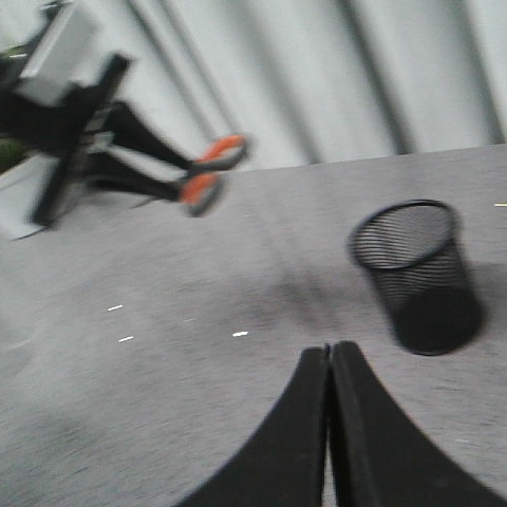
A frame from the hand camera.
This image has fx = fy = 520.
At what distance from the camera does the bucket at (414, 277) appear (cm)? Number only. 37
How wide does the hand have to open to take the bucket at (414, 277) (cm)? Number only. 7
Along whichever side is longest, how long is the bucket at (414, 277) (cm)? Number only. 12
